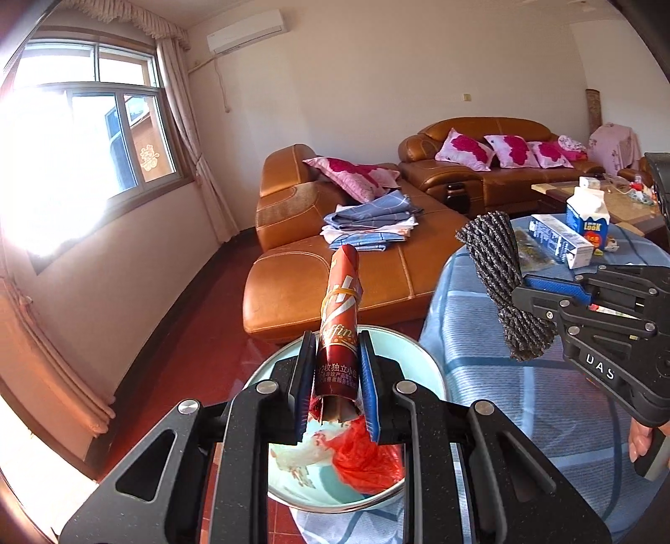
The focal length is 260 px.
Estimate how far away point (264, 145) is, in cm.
232.7
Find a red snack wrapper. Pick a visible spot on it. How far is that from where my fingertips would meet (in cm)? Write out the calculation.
Where the fingertips would meet: pixel (335, 342), depth ≈ 13.1 cm
Red snack wrapper: pixel (336, 376), depth ≈ 9.7 cm
Forward = object depth - fingertip depth = 9.7 - 13.1 = -3.4 cm
Right of the fingertips ≈ 0.0 cm
Down from the fingertips ≈ 0.6 cm
Total distance = sqrt(forward^2 + right^2 + down^2) = sqrt((-3.4)^2 + 0.0^2 + 0.6^2) = 3.5 cm
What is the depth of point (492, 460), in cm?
4.2
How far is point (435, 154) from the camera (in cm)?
201.2
